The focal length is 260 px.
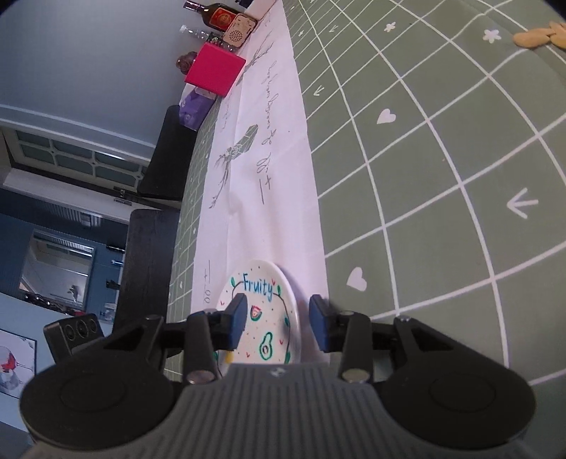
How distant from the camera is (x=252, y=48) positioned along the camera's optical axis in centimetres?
53.7

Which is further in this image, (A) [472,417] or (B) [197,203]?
(B) [197,203]

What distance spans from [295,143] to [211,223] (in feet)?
0.688

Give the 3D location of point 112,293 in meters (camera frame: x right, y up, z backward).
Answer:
(-1.492, -0.498, -1.999)

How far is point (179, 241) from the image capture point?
1.871 feet

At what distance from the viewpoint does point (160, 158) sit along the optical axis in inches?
30.03

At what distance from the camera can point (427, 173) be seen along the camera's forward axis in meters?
0.120

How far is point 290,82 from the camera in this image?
0.290m

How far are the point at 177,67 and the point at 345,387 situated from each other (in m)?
1.022

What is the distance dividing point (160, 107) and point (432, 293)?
123.3 centimetres

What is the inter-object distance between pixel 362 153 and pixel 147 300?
23.08 inches

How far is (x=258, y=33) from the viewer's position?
0.558 meters

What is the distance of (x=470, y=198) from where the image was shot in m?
0.097

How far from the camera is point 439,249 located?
0.350ft

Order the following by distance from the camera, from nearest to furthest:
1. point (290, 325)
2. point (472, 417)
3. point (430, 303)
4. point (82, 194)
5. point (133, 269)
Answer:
1. point (472, 417)
2. point (430, 303)
3. point (290, 325)
4. point (133, 269)
5. point (82, 194)

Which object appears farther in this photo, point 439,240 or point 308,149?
point 308,149

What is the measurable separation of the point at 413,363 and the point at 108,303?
2.474 m

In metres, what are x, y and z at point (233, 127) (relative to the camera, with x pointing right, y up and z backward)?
(-0.082, 0.199, -0.445)

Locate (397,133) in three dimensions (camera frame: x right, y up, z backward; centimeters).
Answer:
(7.2, 6.3, -14.2)

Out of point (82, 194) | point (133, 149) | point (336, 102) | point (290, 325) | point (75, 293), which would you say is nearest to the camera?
point (290, 325)

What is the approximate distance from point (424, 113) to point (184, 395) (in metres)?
0.169

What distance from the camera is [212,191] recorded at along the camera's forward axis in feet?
1.439

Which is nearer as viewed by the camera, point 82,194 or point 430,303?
point 430,303
